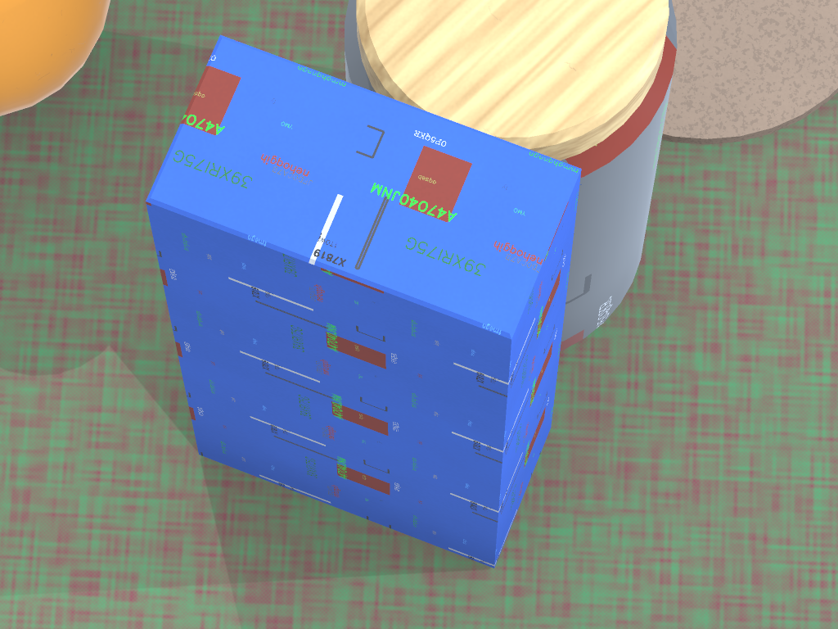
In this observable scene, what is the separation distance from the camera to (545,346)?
2.657 ft

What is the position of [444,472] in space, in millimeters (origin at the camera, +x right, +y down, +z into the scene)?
(6, 36, 839)

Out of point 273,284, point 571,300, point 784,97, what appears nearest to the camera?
point 273,284

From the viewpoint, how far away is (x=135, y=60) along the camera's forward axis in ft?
3.10

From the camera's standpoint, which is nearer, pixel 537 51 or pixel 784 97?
pixel 537 51

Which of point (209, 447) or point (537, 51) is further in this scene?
point (209, 447)

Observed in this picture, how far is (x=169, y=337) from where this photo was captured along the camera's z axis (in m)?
0.92

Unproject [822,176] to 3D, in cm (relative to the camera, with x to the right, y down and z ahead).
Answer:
(10.4, -3.5, 93.6)

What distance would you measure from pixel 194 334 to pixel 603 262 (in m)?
0.11

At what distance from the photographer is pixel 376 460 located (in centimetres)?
85.2

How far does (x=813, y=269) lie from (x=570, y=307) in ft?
0.26

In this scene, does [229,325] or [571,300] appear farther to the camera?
[571,300]

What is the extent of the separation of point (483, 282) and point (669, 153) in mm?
217

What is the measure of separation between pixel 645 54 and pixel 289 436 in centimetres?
14.0

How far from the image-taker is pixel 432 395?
78.5cm

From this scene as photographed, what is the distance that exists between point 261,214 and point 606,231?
0.13 m

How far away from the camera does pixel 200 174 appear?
0.74 m

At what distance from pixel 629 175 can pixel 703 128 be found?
0.12 metres

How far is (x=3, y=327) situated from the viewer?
92.3cm

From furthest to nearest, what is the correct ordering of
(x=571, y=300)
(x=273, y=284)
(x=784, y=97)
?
(x=784, y=97) → (x=571, y=300) → (x=273, y=284)

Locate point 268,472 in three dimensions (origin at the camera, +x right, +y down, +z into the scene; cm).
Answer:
(-3.7, 3.9, 90.1)

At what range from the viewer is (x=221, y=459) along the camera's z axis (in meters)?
0.91

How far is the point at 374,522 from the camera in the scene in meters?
0.91
